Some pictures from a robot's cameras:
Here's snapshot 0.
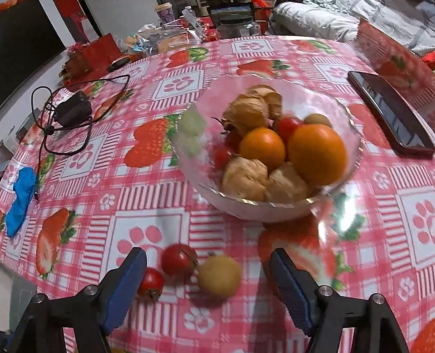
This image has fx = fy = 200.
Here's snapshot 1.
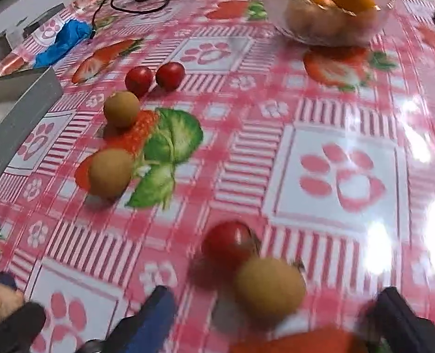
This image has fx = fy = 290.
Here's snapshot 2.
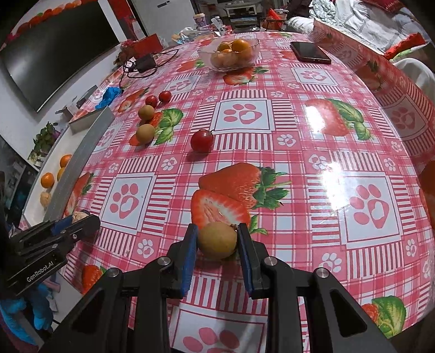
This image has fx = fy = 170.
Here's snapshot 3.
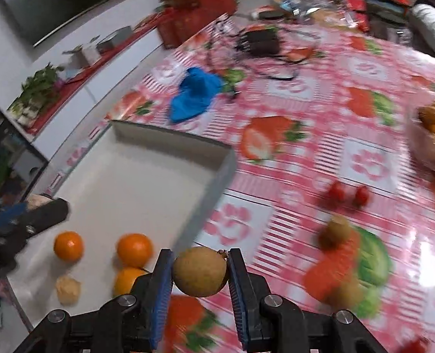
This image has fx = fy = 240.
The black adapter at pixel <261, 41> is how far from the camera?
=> The depth at the black adapter at pixel <261, 41> is 39.1 cm.
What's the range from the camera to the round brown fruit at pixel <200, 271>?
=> Relative to the camera, the round brown fruit at pixel <200, 271> sits at a depth of 9.8 cm.
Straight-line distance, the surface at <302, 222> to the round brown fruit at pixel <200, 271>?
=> Measured in 3D, the distance from the surface at <302, 222> to the round brown fruit at pixel <200, 271> is 14.1 cm.
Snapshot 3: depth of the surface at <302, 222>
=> Along the camera's viewing axis, the surface at <302, 222> is 20.8 cm out.
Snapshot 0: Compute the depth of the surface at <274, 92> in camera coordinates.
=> The range from the camera to the surface at <274, 92> is 14.6 cm.
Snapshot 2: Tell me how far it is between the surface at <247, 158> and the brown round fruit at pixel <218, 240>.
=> From the surface at <247, 158> to the brown round fruit at pixel <218, 240> it is 9.0 cm.
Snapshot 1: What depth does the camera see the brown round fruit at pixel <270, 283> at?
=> The brown round fruit at pixel <270, 283> appears at a camera distance of 9.3 cm.
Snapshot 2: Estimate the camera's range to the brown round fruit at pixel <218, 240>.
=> The picture puts the brown round fruit at pixel <218, 240> at a depth of 9.8 cm.
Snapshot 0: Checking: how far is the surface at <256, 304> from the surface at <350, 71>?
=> The segment joining the surface at <256, 304> and the surface at <350, 71> has a length of 31.9 cm.
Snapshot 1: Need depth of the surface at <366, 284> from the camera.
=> Seen from the camera, the surface at <366, 284> lies at a depth of 10.5 cm.
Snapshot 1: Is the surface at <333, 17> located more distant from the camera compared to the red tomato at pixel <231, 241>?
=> yes
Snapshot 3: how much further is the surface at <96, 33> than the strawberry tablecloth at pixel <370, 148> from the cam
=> The range offset of the surface at <96, 33> beyond the strawberry tablecloth at pixel <370, 148> is 131.9 cm.
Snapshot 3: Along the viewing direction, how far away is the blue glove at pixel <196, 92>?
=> The range from the camera to the blue glove at pixel <196, 92> is 35.5 cm.
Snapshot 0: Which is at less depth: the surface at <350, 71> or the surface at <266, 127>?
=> Looking at the surface at <350, 71> and the surface at <266, 127>, the camera sits closer to the surface at <266, 127>.
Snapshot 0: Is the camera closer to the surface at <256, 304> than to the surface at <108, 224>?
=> yes
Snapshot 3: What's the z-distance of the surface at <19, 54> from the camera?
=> The z-distance from the camera to the surface at <19, 54> is 102.8 cm.
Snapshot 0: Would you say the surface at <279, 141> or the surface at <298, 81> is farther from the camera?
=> Of the pair the surface at <279, 141> and the surface at <298, 81>, the one farther out is the surface at <298, 81>.
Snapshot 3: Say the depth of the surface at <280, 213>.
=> From where the picture was taken, the surface at <280, 213> is about 21.9 cm away.
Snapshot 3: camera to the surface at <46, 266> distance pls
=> From the lens, the surface at <46, 266> is about 23.3 cm away.
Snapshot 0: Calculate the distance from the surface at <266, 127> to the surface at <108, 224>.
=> In the real scene, the surface at <266, 127> and the surface at <108, 224> are separated by 15.3 cm, point to point.
